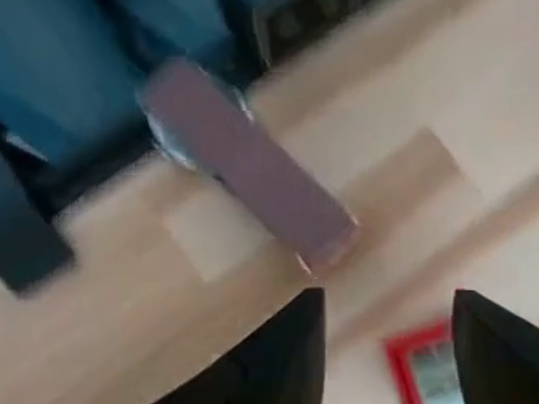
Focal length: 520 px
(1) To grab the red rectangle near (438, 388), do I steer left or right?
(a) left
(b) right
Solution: b
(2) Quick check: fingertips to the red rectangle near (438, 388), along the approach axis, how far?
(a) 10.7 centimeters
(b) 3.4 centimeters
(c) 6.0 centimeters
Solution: c
